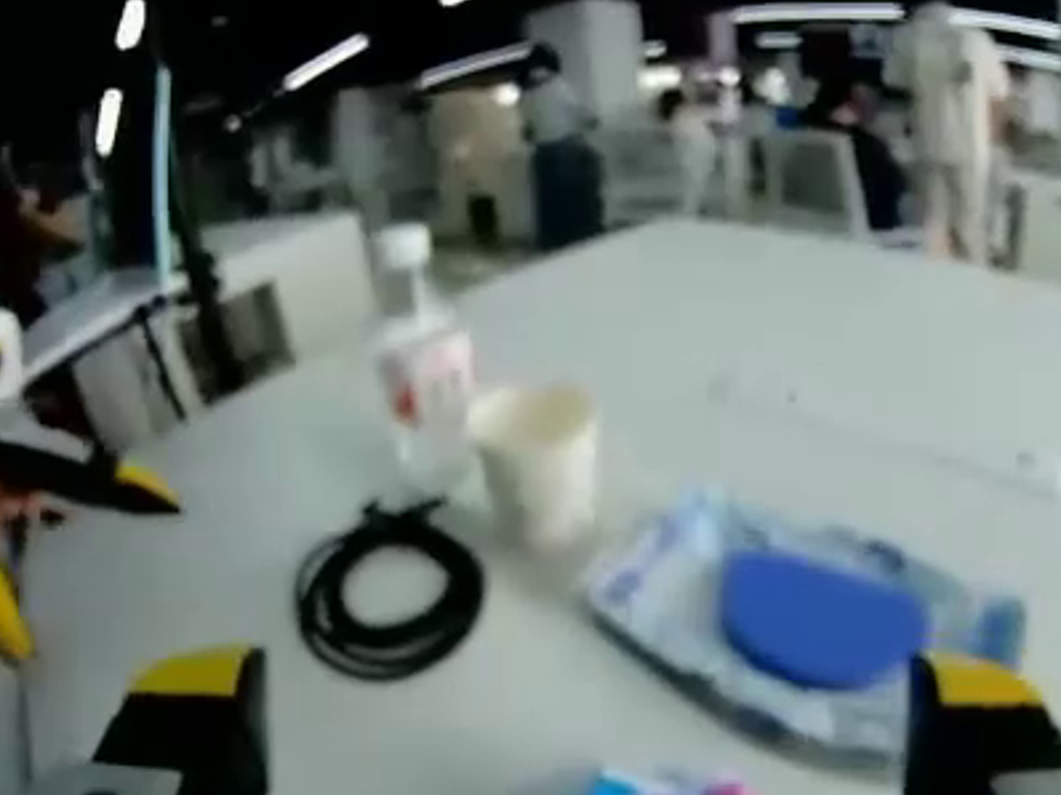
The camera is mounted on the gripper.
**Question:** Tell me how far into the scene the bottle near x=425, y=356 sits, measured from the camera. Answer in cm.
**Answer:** roughly 31.4 centimeters

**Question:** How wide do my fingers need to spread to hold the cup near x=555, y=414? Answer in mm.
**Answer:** roughly 57 millimeters

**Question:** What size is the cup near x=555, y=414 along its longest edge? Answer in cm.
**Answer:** roughly 9.1 centimeters

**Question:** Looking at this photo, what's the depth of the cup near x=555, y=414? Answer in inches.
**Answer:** roughly 12.5 inches

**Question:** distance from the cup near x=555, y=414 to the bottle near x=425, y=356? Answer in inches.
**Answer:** roughly 3.2 inches

